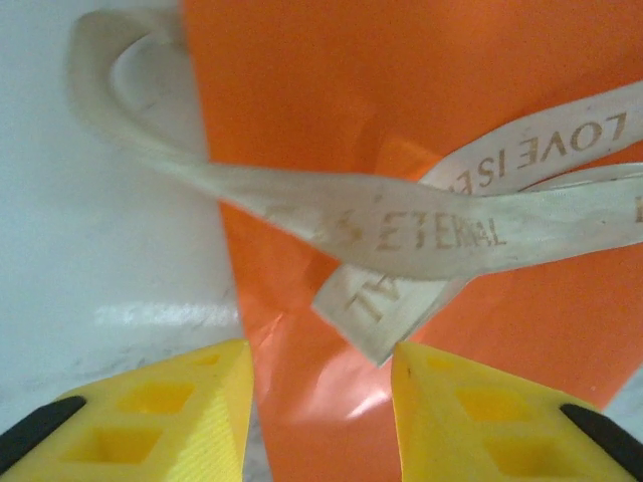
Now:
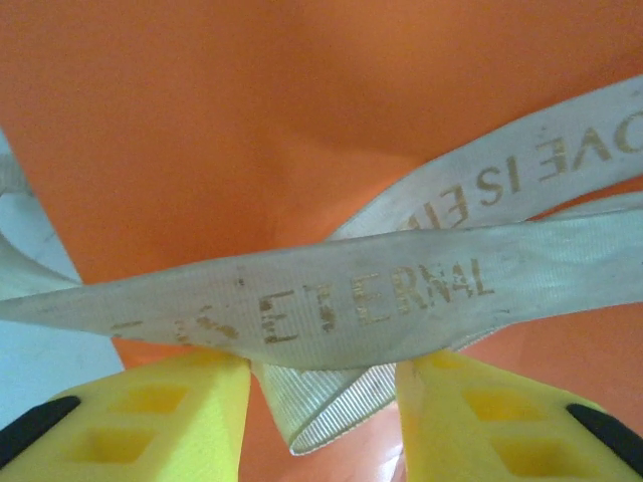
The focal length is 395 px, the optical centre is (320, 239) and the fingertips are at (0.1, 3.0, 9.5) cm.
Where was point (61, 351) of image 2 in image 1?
[129, 233]
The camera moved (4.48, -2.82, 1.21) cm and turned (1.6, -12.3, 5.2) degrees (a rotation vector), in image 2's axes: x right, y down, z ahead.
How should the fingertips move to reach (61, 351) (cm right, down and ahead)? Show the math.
In image 1: (129, 233)
Lens distortion: small
With the camera's turn undone = (129, 233) rotated by (-1.6, 12.3, -5.2) degrees = (226, 256)
Parallax in x = 226 - 61 = 165 px
Pixels from centre = 226 - 320 = -94 px
Depth = (focal length * move right - pixels from centre * move ahead) / parallax = (395 * 4.48 - (-94) * 1.21) / 165 = (1769.6 - (-113.74)) / 165 = 1883.34 / 165 = 11.4 cm
Right of the camera = (x - centre x) * depth / focal length = (61 - 320) * 11.4 / 395 = -7.5 cm
Down from the camera = (y - centre y) * depth / focal length = (351 - 239) * 11.4 / 395 = 3.2 cm
From the fingertips = (right, down, depth) - fingertips = (-7.5, 3.2, 11.4) - (0.1, 3.0, 9.5) = (-7.6, 0.2, 1.9) cm
Is that point where the fingertips would close? no
